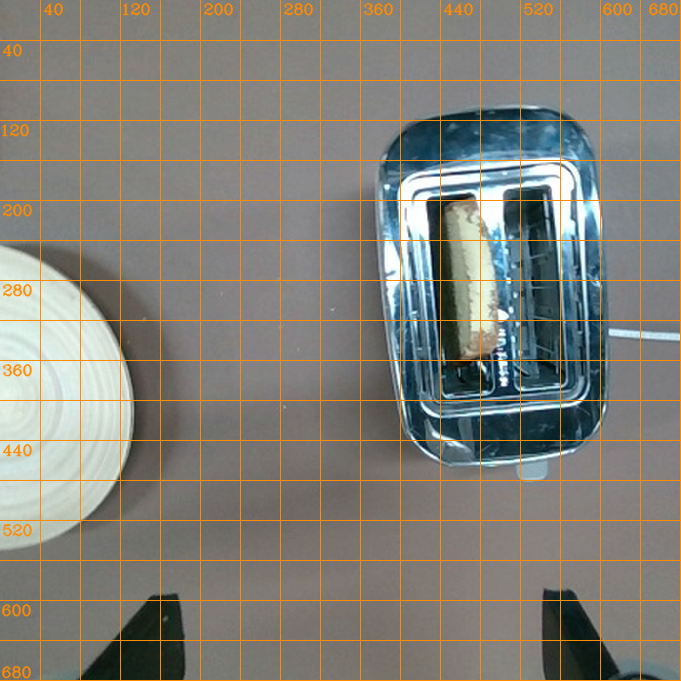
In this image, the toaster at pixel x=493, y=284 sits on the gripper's right.
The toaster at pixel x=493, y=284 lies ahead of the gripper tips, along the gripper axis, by 0.231m.
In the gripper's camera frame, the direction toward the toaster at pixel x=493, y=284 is up.
